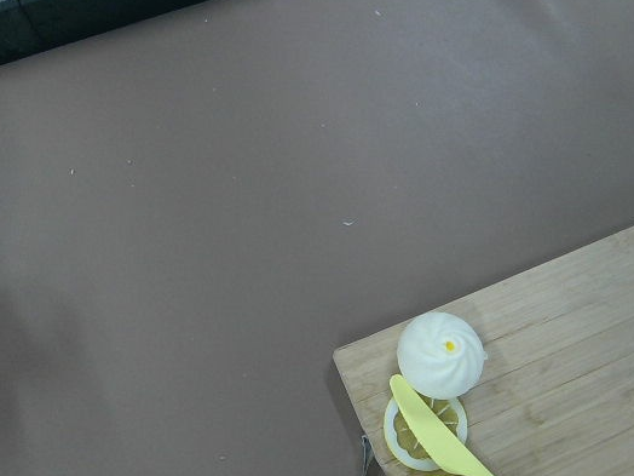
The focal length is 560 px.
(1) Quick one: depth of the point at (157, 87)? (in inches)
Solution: 20.0 inches.
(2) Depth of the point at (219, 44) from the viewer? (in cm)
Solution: 52.6 centimeters from the camera.
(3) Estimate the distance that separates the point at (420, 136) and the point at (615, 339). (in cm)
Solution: Close to 22.5 centimeters.
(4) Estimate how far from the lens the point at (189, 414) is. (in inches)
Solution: Approximately 15.9 inches.
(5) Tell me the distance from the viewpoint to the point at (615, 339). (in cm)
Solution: About 41.0 centimeters.
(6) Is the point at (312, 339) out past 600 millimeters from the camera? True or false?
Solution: False.
